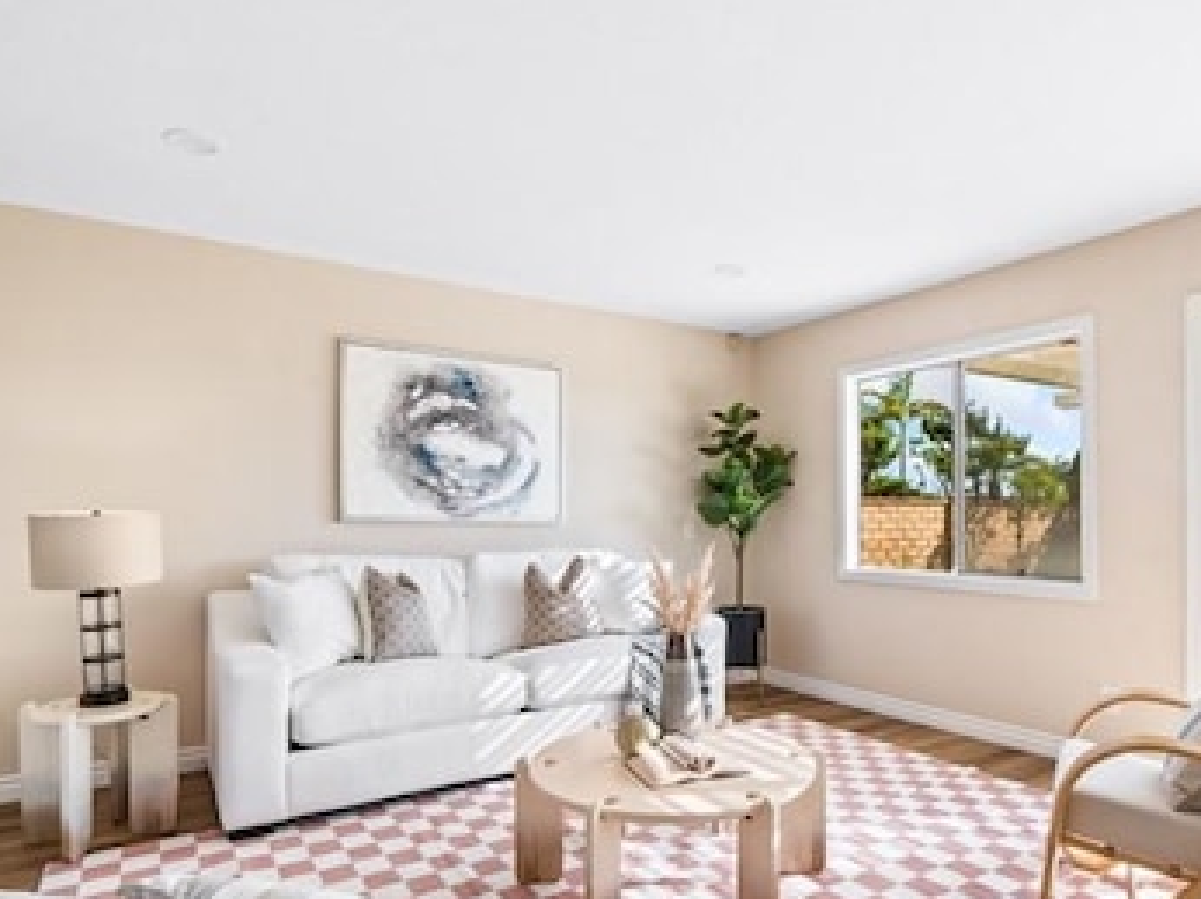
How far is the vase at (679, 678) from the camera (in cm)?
269.9
